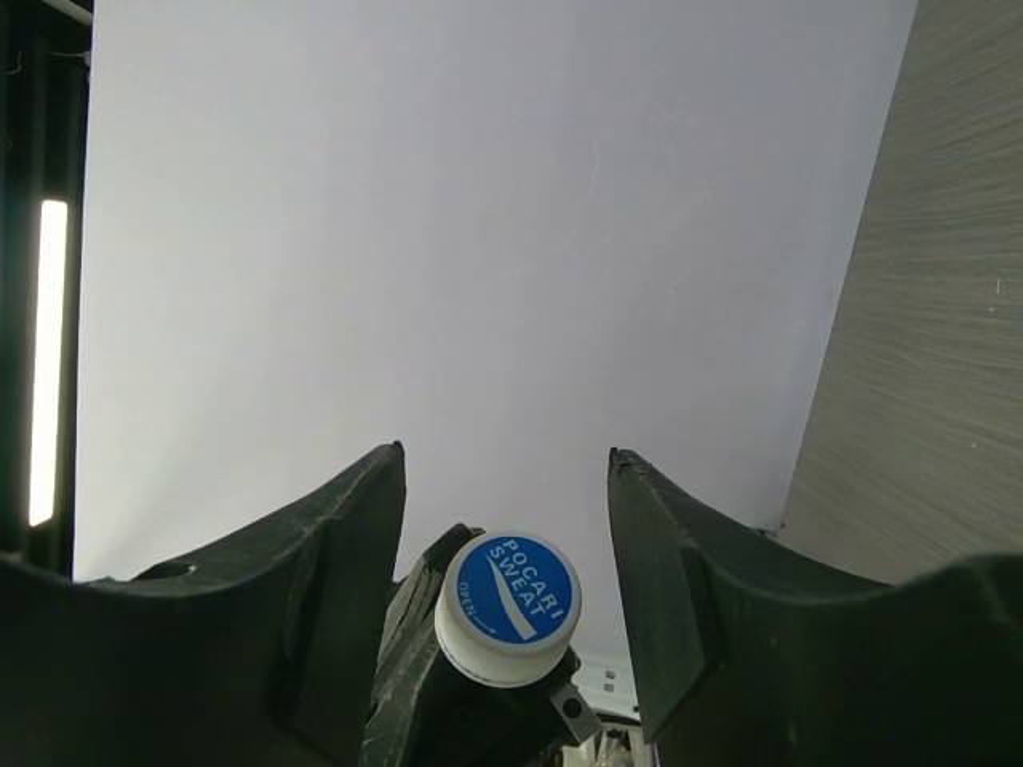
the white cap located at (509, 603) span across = 1in
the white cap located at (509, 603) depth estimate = 5in
